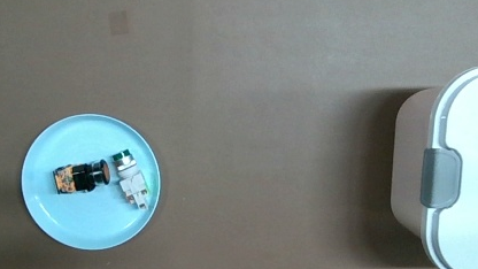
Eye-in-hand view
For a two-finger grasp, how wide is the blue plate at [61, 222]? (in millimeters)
188 millimeters.
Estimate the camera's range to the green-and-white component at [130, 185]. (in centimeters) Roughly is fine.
58 centimeters.
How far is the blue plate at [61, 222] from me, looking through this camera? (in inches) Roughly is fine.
24 inches.
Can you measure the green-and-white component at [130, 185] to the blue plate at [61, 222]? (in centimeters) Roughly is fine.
12 centimeters.
